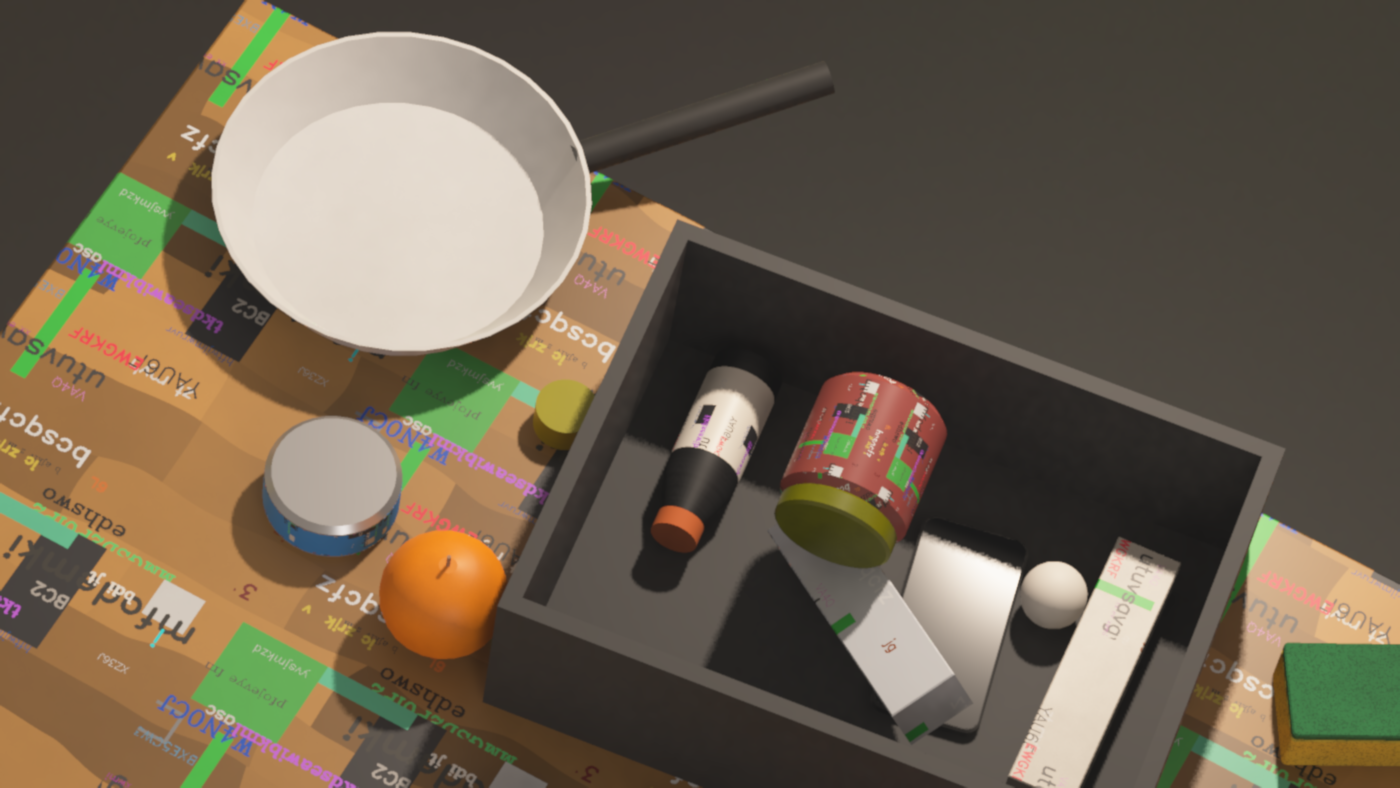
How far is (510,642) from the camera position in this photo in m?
3.605

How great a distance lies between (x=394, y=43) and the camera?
3.873 metres

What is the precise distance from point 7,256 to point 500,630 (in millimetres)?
1197

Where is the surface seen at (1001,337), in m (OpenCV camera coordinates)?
(0.237, -0.044, 4.749)

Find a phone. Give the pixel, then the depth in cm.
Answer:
(964, 605), 373.5 cm

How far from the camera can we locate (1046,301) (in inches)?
187.81

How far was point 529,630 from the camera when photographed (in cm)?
358.5

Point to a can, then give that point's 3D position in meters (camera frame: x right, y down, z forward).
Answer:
(332, 486), at (-0.225, 0.057, 3.705)

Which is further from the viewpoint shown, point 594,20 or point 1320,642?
point 594,20

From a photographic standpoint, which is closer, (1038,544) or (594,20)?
(1038,544)

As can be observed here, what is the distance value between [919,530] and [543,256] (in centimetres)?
30.1

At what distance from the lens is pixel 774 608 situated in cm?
373.0

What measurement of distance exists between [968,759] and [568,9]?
4.337ft

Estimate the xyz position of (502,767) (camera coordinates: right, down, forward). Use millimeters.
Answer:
(-120, 226, 3656)

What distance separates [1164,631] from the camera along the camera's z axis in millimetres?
3750

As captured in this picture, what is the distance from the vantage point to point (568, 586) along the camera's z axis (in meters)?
3.722

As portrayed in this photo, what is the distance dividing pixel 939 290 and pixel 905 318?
3.468 feet

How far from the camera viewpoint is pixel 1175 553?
12.403 feet
